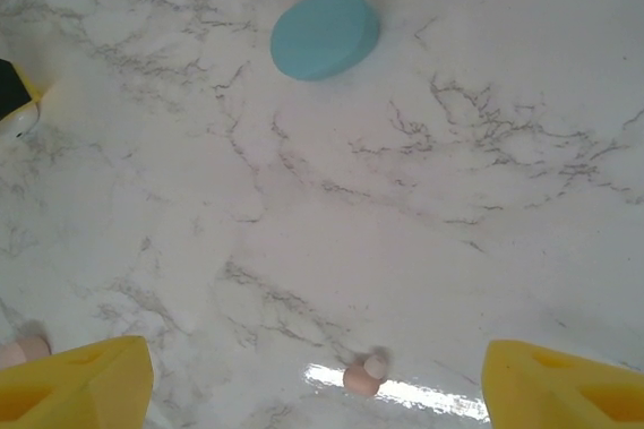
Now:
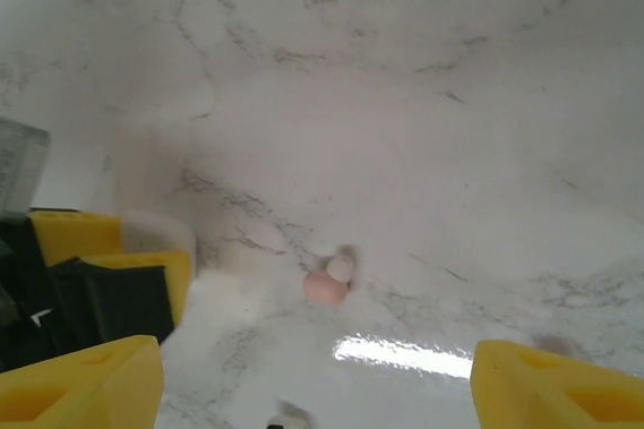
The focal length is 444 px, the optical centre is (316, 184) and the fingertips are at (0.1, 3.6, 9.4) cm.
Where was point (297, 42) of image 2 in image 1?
[344, 178]
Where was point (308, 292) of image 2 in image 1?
[347, 385]
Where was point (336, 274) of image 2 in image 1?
[371, 371]
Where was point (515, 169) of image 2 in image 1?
[521, 307]
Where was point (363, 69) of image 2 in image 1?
[402, 212]
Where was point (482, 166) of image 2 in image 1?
[496, 302]
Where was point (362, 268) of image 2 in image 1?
[394, 368]
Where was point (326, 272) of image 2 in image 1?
[362, 368]
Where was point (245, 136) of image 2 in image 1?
[290, 244]
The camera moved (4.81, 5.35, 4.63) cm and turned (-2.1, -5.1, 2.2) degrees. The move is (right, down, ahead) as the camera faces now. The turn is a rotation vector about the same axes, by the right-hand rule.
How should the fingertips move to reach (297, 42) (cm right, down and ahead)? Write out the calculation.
Same point in image 1: (344, 178)
Lens distortion: small
Without the rotation = (344, 178) rotated by (2.1, 5.1, -2.2) degrees = (383, 160)
Disparity in y = 160 − 42 = 118 px
Pixels from centre = 160 − 184 = -24 px
Depth = (focal length × move down − pixels from centre × move ahead) ÷ disparity = (444 × 5.35 − (-24) × 4.63) ÷ 118 = (2375.4 − (-111.12)) ÷ 118 = 2486.52 ÷ 118 = 21.1 cm
Right of the camera = (x − centre x) × depth ÷ focal length = (297 − 316) × 21.1 ÷ 444 = -0.9 cm
Down from the camera = (y − centre y) × depth ÷ focal length = (42 − 184) × 21.1 ÷ 444 = -6.7 cm
Offset = (right, down, depth) − fingertips = (-0.9, -6.7, 21.1) − (0.1, 3.6, 9.4) = (-1.0, -10.3, 11.7) cm
Would closing now pinch that exact spot? no
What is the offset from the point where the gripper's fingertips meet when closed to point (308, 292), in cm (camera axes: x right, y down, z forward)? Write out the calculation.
Same point in image 1: (347, 385)
Lens distortion: small
Without the rotation = (347, 385) rotated by (2.1, 5.1, -2.2) degrees = (394, 366)
Disparity in x = 394 − 308 = 86 px
Pixels from centre = 394 − 316 = 78 px
Depth = (focal length × move right − pixels from centre × move ahead) ÷ disparity = (444 × 4.81 − 78 × 4.63) ÷ 86 = (2135.64 − 361.14) ÷ 86 = 1774.5 ÷ 86 = 20.6 cm
Right of the camera = (x − centre x) × depth ÷ focal length = (308 − 316) × 20.6 ÷ 444 = -0.4 cm
Down from the camera = (y − centre y) × depth ÷ focal length = (292 − 184) × 20.6 ÷ 444 = 5.0 cm
Offset = (right, down, depth) − fingertips = (-0.4, 5.0, 20.6) − (0.1, 3.6, 9.4) = (-0.5, 1.4, 11.2) cm
Would closing now pinch that exact spot? no
